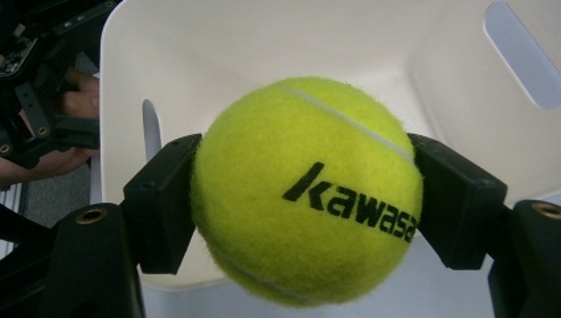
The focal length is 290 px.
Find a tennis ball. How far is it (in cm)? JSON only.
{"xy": [306, 182], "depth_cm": 6.6}
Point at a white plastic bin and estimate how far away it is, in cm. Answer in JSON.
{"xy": [193, 51], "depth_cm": 23.3}
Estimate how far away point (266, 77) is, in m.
0.28
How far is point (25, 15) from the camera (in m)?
0.20
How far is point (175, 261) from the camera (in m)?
0.08
